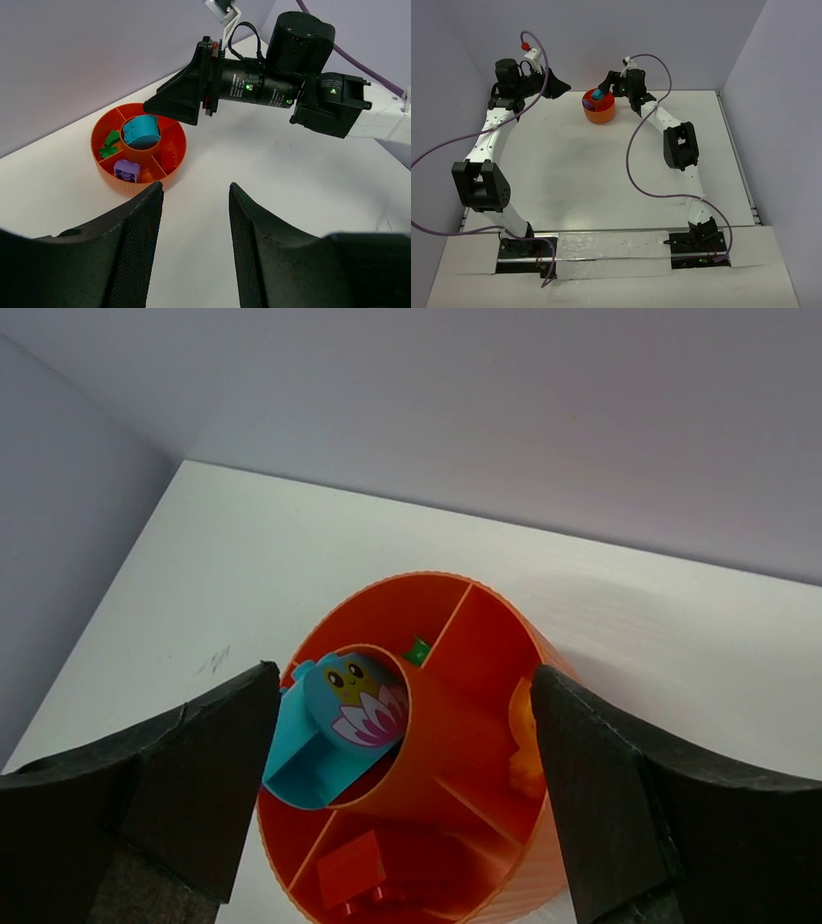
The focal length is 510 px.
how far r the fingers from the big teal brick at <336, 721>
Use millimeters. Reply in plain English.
The gap between the jaw tips and the big teal brick at <336, 721> is about 26 mm.
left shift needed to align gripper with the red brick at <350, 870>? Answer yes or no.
Yes
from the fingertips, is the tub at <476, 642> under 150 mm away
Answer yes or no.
Yes
